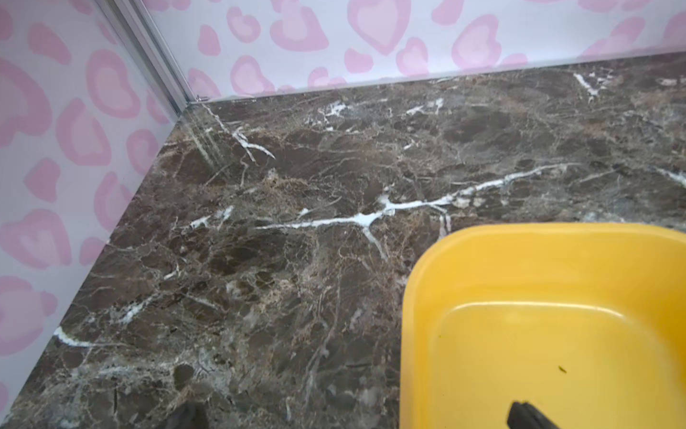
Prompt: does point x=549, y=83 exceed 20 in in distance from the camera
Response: No.

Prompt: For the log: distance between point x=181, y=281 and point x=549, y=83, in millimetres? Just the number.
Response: 411

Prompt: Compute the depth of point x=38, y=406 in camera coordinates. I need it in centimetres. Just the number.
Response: 23

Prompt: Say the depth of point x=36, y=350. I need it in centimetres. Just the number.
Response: 30

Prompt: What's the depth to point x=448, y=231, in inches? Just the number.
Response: 10

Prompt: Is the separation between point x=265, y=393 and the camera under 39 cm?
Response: Yes.

